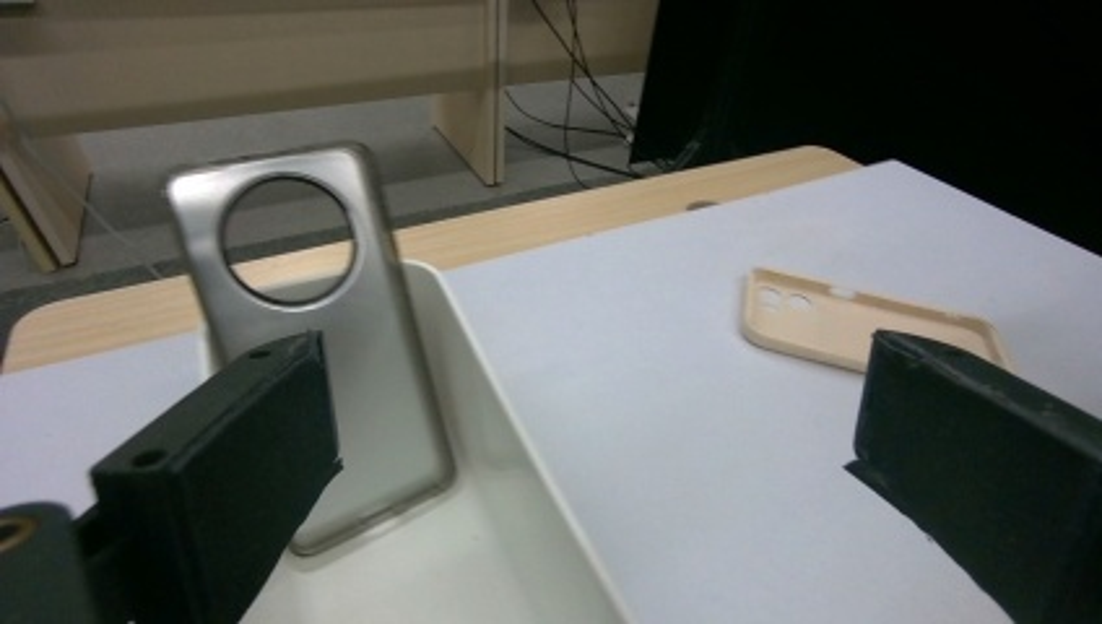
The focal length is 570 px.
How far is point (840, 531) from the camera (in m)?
0.276
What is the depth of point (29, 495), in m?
0.263
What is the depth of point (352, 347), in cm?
24.7
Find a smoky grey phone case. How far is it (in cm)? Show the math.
Position in the image: (398, 469)
Edges: (263, 156), (371, 526)
Span in the image = sqrt((371 - 263)^2 + (526 - 156)^2) = 385 px
True span: about 16.7 cm
Depth = focal length * true span / span in the image = 570 * 16.7 / 385 = 24.7 cm
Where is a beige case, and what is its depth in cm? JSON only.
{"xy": [812, 318], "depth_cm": 39.9}
